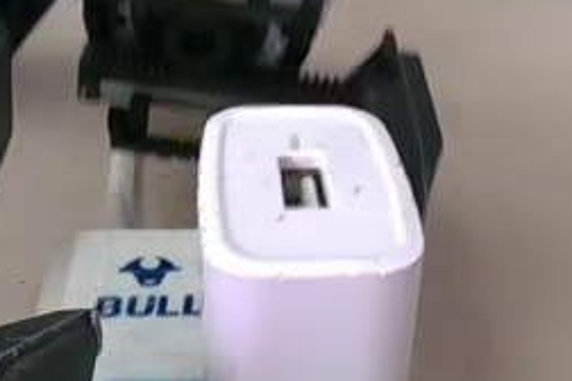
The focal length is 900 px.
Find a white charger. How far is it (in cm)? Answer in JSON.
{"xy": [312, 241], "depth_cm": 9.2}
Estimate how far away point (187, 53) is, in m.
0.198
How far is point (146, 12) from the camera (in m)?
0.189
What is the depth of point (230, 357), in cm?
9.3
